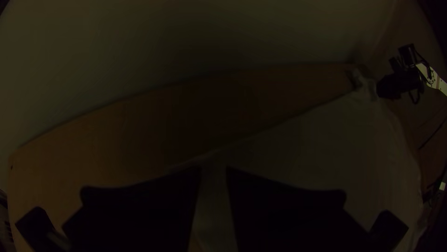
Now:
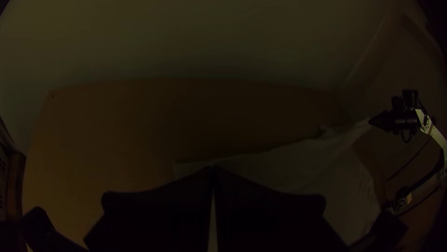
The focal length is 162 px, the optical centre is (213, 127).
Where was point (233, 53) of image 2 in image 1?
[281, 23]
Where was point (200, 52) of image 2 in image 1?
[227, 23]
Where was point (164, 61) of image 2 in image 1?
[156, 54]
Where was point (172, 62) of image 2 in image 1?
[172, 53]
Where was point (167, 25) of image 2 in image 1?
out of view
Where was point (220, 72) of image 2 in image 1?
[261, 56]
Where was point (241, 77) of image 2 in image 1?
[288, 60]
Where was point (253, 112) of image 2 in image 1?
[330, 127]
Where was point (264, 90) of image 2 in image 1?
[322, 78]
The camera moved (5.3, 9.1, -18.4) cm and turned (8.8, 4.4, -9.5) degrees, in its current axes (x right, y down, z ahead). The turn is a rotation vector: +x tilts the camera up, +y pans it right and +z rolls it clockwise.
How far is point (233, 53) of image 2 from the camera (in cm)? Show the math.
Same point in image 1: (281, 23)
Lens distortion: too large to triangulate
Depth ≈ 39.9 cm
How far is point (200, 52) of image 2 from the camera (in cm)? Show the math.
Same point in image 1: (227, 23)
Lens distortion: too large to triangulate
Depth ≈ 36.1 cm
